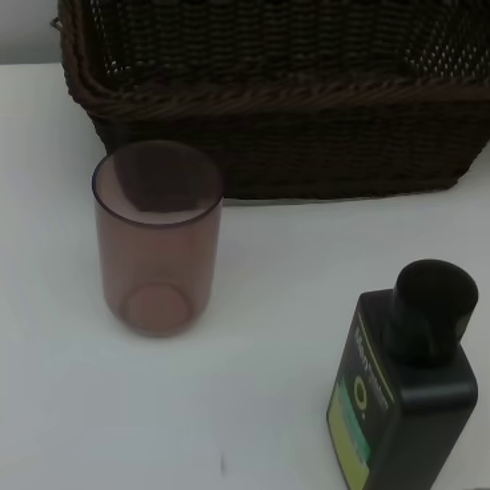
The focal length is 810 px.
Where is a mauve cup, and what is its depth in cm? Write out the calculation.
Position in the image: (159, 189)
Edge pixels: (157, 141), (157, 336)
Size in pixels = 336 − 141 = 195 px
Physical size ≈ 10.9 cm
Distance = focal length × physical size / size in pixels = 810 × 10.9 / 195 = 45.3 cm
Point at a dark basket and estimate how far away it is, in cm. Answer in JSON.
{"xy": [312, 99], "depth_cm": 46.2}
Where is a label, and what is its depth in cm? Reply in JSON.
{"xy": [362, 398], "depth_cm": 37.3}
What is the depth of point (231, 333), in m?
0.48
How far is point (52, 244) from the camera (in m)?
0.52
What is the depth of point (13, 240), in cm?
51.9
